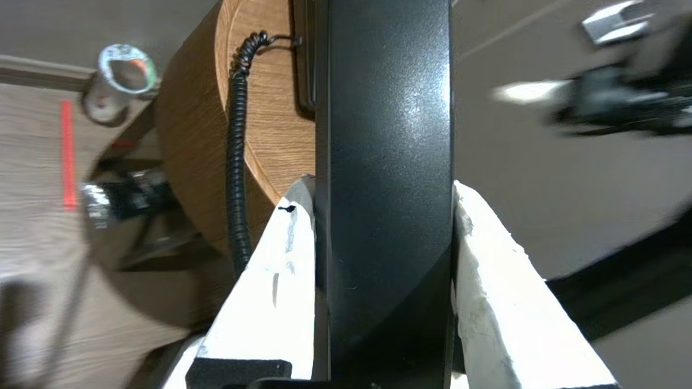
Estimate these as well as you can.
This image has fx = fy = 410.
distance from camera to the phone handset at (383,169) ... 9.0 cm
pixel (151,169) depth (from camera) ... 91.4 cm
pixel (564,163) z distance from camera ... 94.0 cm
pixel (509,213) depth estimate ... 103.2 cm
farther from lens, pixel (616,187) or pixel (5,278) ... Pixel (616,187)
